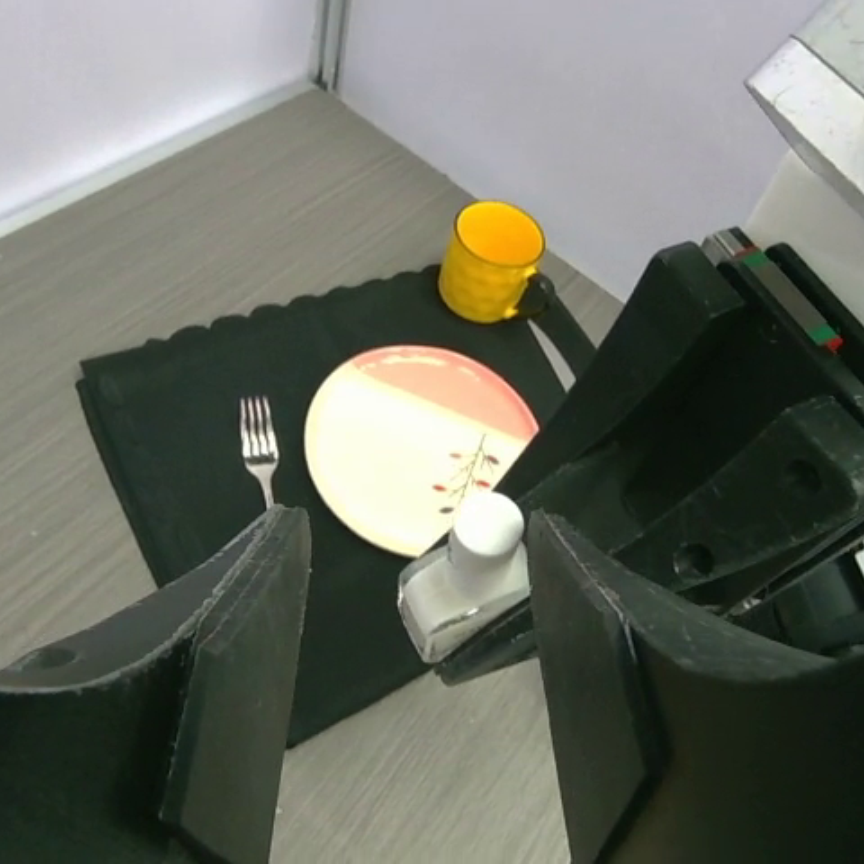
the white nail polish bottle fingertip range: 2.7 cm.
